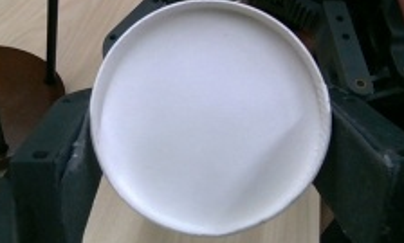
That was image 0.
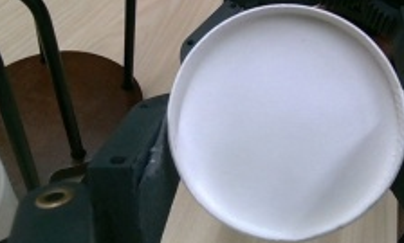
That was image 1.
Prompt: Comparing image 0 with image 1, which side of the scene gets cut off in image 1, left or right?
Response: right

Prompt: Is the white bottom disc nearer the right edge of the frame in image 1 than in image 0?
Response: yes

